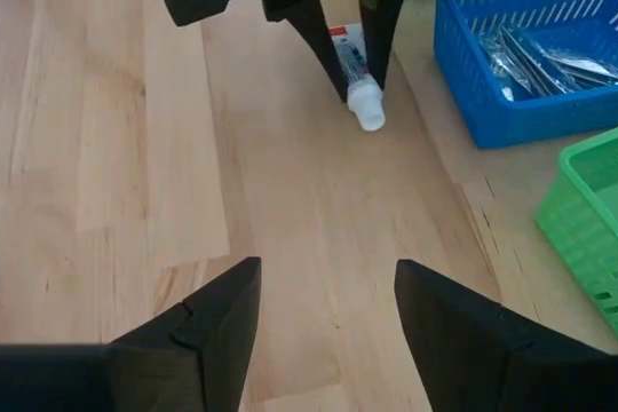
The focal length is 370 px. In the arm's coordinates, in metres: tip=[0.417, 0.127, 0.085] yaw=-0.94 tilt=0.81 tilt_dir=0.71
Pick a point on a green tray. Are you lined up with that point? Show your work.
Green tray: at (602, 218)
Where the gripper would land if it went straight down: (335, 322)
Error right in the image ~ 0.111 m
Error up in the image ~ 0.033 m
Image right, in the arm's axes = (cos(yaw), sin(yaw)) = (cos(-0.94), sin(-0.94)) = (0.590, -0.808)
Image up, in the arm's axes = (-sin(yaw), cos(yaw)) = (0.808, 0.590)
Move = error right * image right + error up * image up = 0.111 * (0.590, -0.808) + 0.033 * (0.808, 0.590) = (0.092, -0.070) m
Goal = tip + move = (0.417, 0.127) + (0.092, -0.070) = (0.509, 0.057) m
Length of the move = sqrt(0.092**2 + (-0.070)**2) = 0.116 m
Lined up (within 0.02 m)? 0.116 >= 0.02, so no
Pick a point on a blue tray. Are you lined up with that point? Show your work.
Blue tray: at (612, 29)
Where the gripper would land if it went straight down: (335, 322)
Error right in the image ~ 0.199 m
Error up in the image ~ 0.195 m
Image right, in the arm's axes = (cos(yaw), sin(yaw)) = (cos(-0.94), sin(-0.94)) = (0.590, -0.808)
Image up, in the arm's axes = (-sin(yaw), cos(yaw)) = (0.808, 0.590)
Move = error right * image right + error up * image up = 0.199 * (0.590, -0.808) + 0.195 * (0.808, 0.590) = (0.275, -0.046) m
Goal = tip + move = (0.417, 0.127) + (0.275, -0.046) = (0.692, 0.081) m
Length of the move = sqrt(0.275**2 + (-0.046)**2) = 0.279 m
Lined up (within 0.02 m)? 0.279 >= 0.02, so no
